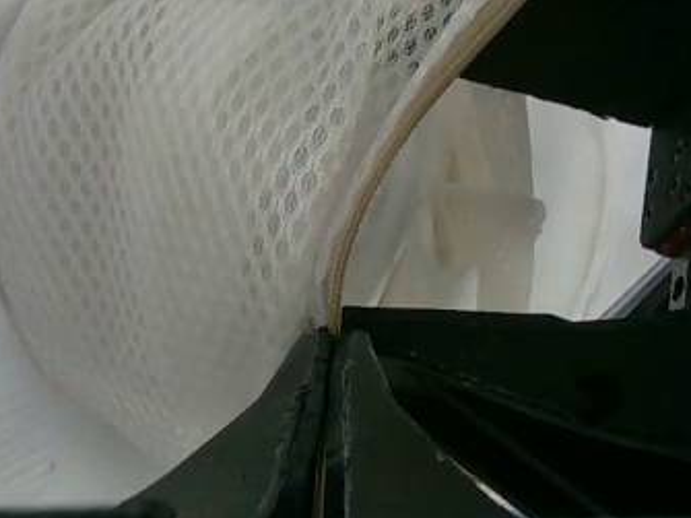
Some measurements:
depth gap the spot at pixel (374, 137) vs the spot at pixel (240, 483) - 6 centimeters.
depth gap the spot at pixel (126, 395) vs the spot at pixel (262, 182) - 4 centimeters.
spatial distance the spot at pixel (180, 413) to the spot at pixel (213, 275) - 4 centimeters.
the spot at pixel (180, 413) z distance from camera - 18 centimeters.
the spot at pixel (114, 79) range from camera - 17 centimeters.
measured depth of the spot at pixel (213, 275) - 16 centimeters.
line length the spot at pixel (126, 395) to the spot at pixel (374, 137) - 9 centimeters.
